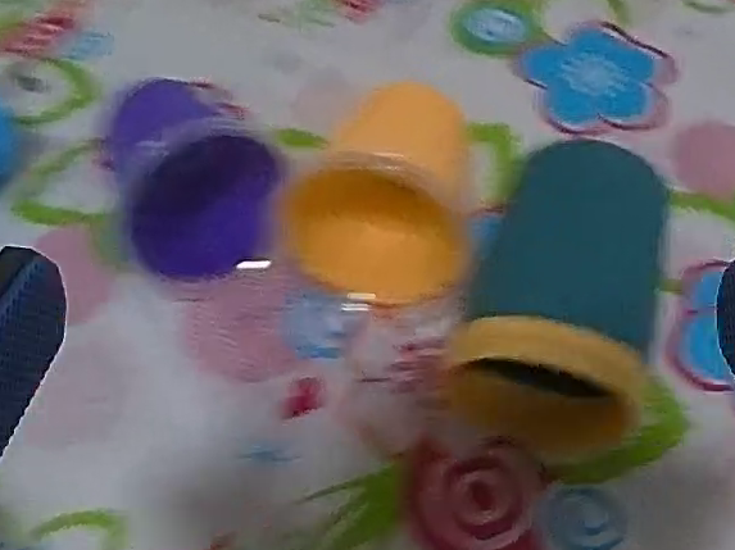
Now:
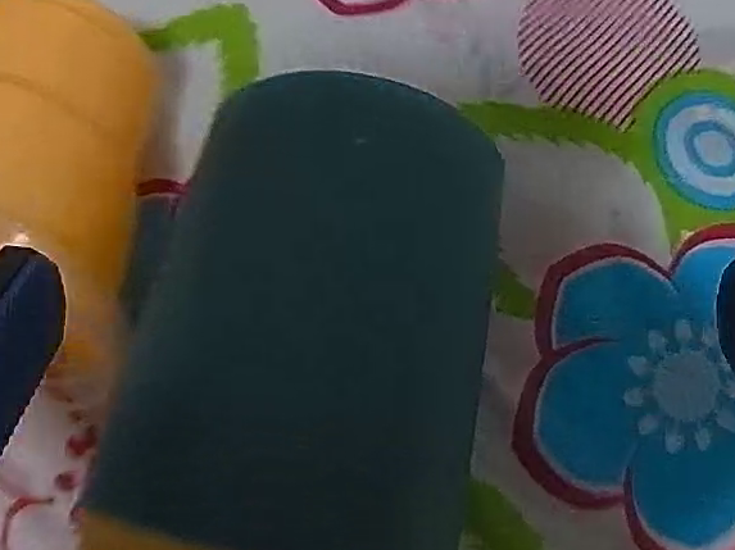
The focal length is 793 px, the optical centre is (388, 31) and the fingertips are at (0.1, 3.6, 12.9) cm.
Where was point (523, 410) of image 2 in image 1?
[673, 339]
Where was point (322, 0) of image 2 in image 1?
[553, 125]
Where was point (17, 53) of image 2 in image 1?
[413, 115]
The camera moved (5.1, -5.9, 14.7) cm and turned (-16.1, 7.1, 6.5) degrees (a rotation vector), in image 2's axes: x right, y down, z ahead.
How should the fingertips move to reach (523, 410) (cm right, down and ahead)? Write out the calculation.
Same point in image 1: (673, 339)
Lens distortion: large, but it mostly cancels out here
With the camera's turn undone = (673, 339) rotated by (16.1, -7.1, -6.5) degrees = (570, 71)
Shift in y = 71 - 410 = -339 px
Pixels from centre = 71 - 31 = 40 px
Depth = (focal length * move down - pixels from centre * move ahead) / shift = (793 * (-5.9) - 40 * 14.7) / (-339) = (-4678.7 - 588) / (-339) = -5266.7 / (-339) = 15.5 cm
Right of the camera: about 2.9 cm
Down from the camera: about 8.2 cm
From the fingertips = (right, down, depth) - fingertips = (2.9, 8.2, 15.5) - (0.1, 3.6, 12.9) = (2.8, 4.6, 2.6) cm
Between the fingers? no
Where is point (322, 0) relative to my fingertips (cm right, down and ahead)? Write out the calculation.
Same point in image 1: (553, 125)
Lens distortion: small
With the camera's turn undone = (553, 125) rotated by (16.1, -7.1, -6.5) degrees = (450, -113)
Shift in x = 450 - 322 = 128 px
Pixels from centre = 450 - 388 = 62 px
Depth = (focal length * move right - pixels from centre * move ahead) / shift = (793 * 5.1 - 62 * 14.7) / 128 = (4044.3 - 911.4) / 128 = 3132.9 / 128 = 24.5 cm
Right of the camera = (x - centre x) * depth / focal length = (322 - 388) * 24.5 / 793 = -2.0 cm
Down from the camera = (y - centre y) * depth / focal length = (0 - 31) * 24.5 / 793 = -1.0 cm
From the fingertips = (right, down, depth) - fingertips = (-2.0, -1.0, 24.5) - (0.1, 3.6, 12.9) = (-2.1, -4.6, 11.6) cm
Between the fingers? no
